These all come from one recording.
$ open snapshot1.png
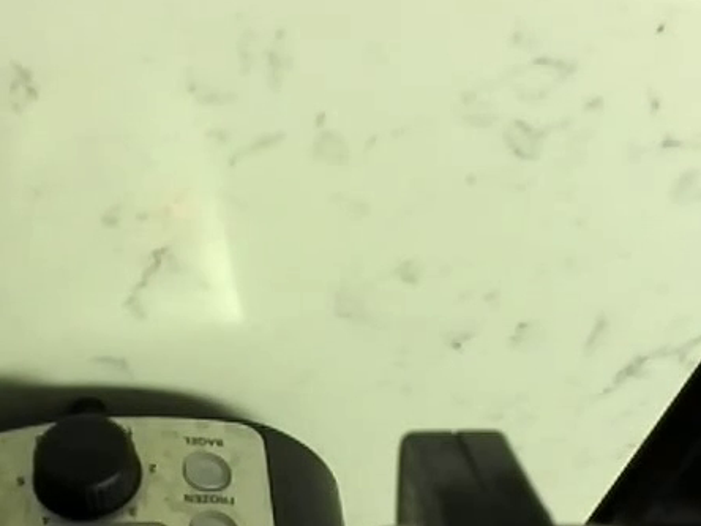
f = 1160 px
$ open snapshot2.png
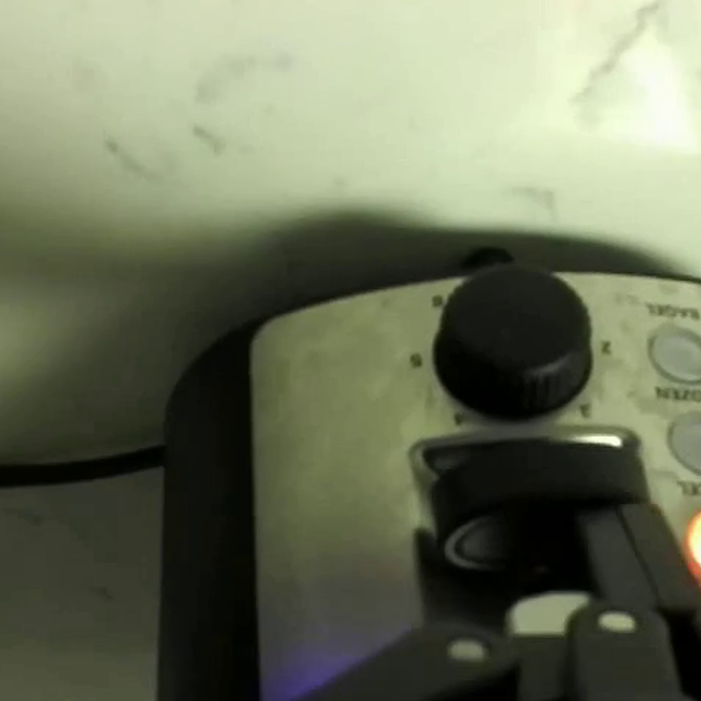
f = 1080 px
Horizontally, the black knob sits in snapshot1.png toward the left.
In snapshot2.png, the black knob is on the right.
